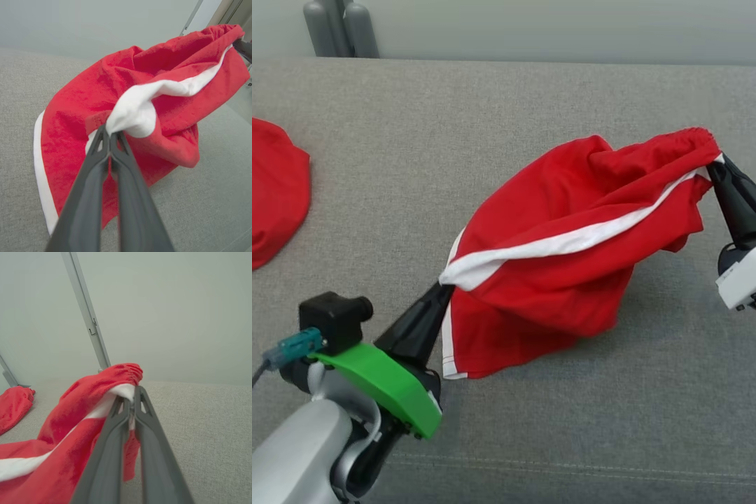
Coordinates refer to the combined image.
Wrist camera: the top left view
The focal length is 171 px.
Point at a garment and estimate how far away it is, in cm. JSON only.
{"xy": [96, 104], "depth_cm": 21.9}
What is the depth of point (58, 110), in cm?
20.6
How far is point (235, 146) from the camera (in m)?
0.359
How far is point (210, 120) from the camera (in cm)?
39.9
